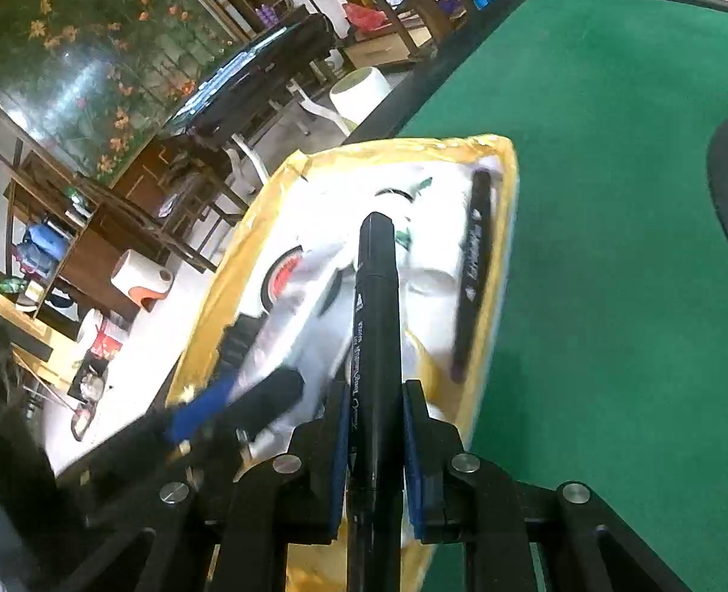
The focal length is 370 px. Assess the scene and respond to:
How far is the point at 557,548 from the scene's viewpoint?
0.170 ft

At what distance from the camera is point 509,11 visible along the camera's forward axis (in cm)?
37.0

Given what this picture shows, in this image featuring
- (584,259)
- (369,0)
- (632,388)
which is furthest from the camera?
(369,0)

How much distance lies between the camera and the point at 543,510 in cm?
6.1

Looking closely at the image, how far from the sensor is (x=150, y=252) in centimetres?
239.0

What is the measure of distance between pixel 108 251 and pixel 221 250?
1042 millimetres

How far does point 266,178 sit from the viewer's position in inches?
66.70

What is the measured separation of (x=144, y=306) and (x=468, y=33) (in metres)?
2.468

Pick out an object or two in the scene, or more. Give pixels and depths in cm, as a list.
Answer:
- stiff black marker pen [376, 375]: 10.4 cm

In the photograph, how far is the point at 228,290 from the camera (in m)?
0.238

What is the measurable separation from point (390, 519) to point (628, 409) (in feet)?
0.371

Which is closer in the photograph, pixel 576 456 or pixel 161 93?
pixel 576 456

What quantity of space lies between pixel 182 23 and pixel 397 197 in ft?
10.698

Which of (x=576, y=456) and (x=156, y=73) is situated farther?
(x=156, y=73)

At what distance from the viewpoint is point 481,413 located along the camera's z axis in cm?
15.8

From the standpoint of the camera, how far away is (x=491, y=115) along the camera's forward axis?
0.266 metres

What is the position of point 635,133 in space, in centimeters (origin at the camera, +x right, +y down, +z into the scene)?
(18.3, -11.1, 18.2)

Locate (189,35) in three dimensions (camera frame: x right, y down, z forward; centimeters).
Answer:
(-142.8, -213.2, 221.2)
